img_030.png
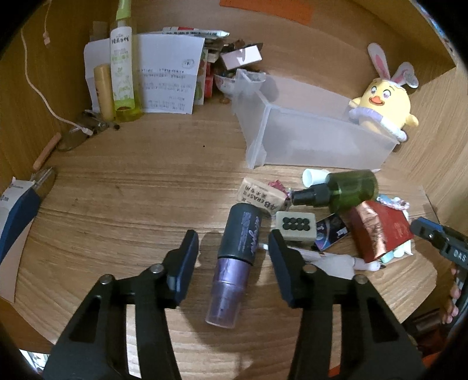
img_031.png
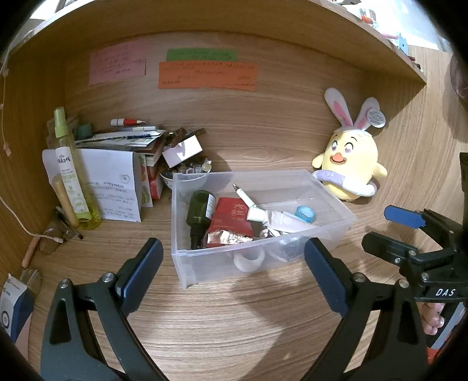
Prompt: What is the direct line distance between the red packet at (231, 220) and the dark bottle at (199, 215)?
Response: 47 mm

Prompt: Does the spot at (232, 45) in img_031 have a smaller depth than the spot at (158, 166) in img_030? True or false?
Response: False

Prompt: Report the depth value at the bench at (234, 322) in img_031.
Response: 165 mm

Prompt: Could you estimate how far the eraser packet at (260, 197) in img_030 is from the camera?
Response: 155 mm

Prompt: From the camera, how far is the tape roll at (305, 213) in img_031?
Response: 318 mm

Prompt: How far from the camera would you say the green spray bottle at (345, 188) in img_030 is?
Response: 147 mm

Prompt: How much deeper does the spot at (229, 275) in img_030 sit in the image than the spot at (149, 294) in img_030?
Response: 40 mm

